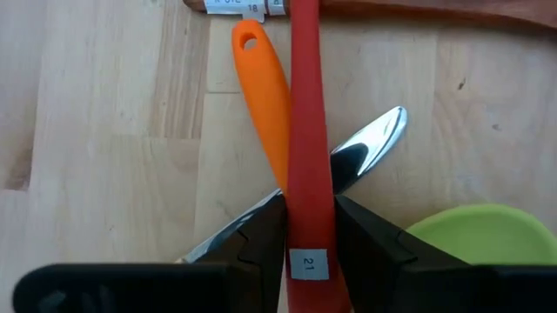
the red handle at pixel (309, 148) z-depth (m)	0.094
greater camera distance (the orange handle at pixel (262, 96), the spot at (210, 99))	spot at (210, 99)
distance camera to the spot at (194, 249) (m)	0.123
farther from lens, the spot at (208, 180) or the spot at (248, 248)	spot at (208, 180)
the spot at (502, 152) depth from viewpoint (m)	0.100
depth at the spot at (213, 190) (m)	0.124
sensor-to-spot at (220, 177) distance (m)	0.124
